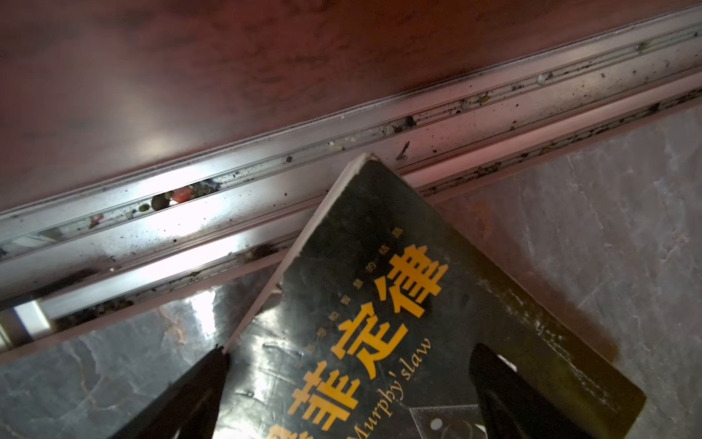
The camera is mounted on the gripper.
**Question:** Looking at this photo, what's the depth of the spot at <293, 375>? Use a full sentence.
**Answer:** The depth of the spot at <293, 375> is 10.2cm.

**Question:** What is the direct line distance between the spot at <99, 359> and the spot at <430, 374>? Use a full sentence.
**Answer:** A string stretched from the spot at <99, 359> to the spot at <430, 374> would measure 14.1cm.

**Question:** I want to know how far the spot at <497, 409> is from the spot at <293, 375>. Use a full sentence.
**Answer:** As the crow flies, the spot at <497, 409> to the spot at <293, 375> is 7.5cm.

**Question:** What depth would a depth sensor at the camera report for the spot at <218, 250>? Use a full sentence.
**Answer:** The camera is separated from the spot at <218, 250> by 11.9cm.

**Question:** Measure the straight-line distance from the spot at <218, 250> to the spot at <635, 275>. Use a full sentence.
**Answer:** Going straight from the spot at <218, 250> to the spot at <635, 275> covers 24.2cm.

**Question:** Estimate the distance between the camera and the spot at <430, 374>. Use a full sentence.
**Answer:** In this image, the depth of the spot at <430, 374> is roughly 11.6cm.

**Question:** In this picture, how far from the camera is the spot at <497, 409>? Use a full sentence.
**Answer:** The spot at <497, 409> has a depth from the camera of 8.2cm.

**Question:** Is it the case that the spot at <99, 359> is closer to the camera than the spot at <635, 275>?
**Answer:** yes

